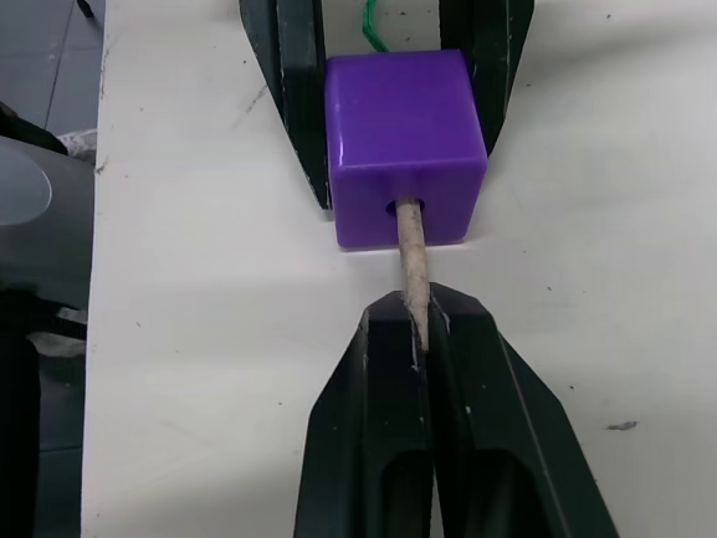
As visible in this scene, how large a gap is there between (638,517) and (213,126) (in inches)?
4.94

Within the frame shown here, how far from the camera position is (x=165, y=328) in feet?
0.336

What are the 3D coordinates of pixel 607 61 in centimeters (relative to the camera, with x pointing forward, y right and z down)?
(12.9, 6.7, -5.6)

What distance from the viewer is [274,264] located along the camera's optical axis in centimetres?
10.8

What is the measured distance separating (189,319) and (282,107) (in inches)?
1.90

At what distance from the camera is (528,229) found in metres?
0.110

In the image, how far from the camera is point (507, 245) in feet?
0.354

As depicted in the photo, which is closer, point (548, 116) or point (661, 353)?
point (661, 353)

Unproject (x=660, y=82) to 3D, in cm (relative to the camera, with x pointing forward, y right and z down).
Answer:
(12.6, 8.0, -4.9)

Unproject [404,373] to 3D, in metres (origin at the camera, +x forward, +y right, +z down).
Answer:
(0.068, 0.006, 0.015)

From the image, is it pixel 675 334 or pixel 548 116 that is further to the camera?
pixel 548 116

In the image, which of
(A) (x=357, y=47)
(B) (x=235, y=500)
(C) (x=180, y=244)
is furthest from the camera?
(A) (x=357, y=47)

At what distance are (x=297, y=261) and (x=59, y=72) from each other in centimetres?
111.9

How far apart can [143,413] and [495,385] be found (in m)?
0.068

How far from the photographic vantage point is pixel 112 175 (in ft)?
0.391

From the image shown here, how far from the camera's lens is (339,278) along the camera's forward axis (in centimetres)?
10.6

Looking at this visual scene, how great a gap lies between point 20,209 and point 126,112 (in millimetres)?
184

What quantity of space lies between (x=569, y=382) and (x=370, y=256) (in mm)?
48

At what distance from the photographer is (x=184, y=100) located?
0.130m

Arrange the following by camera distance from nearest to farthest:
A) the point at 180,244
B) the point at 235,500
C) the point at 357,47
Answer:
the point at 235,500, the point at 180,244, the point at 357,47

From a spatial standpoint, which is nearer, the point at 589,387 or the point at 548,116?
the point at 589,387

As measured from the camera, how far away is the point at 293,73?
0.096 m

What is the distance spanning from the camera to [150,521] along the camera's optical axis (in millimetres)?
87
